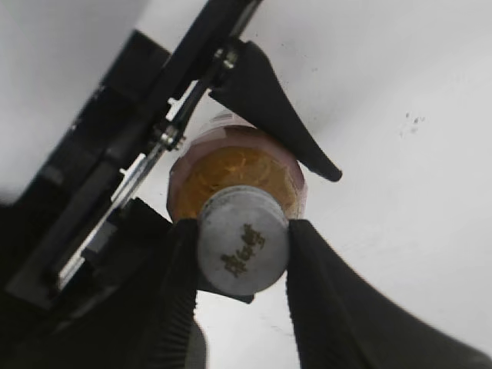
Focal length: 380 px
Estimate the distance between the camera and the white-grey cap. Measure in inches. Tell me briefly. Close to 4.2 inches.
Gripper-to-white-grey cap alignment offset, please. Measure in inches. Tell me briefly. Roughly 0.0 inches left and 0.4 inches up.
